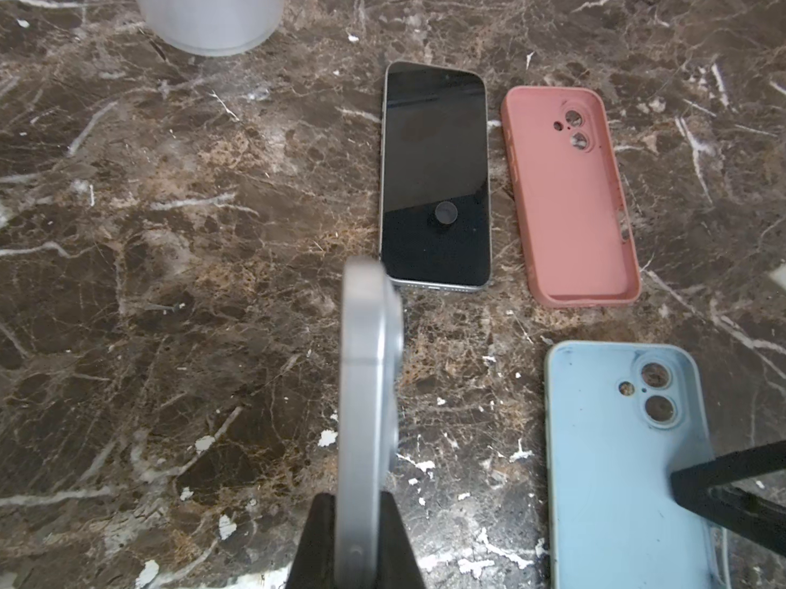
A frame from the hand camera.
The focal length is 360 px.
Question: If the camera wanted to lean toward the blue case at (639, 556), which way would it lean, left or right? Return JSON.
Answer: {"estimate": "right"}

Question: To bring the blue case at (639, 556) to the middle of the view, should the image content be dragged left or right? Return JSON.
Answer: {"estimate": "left"}

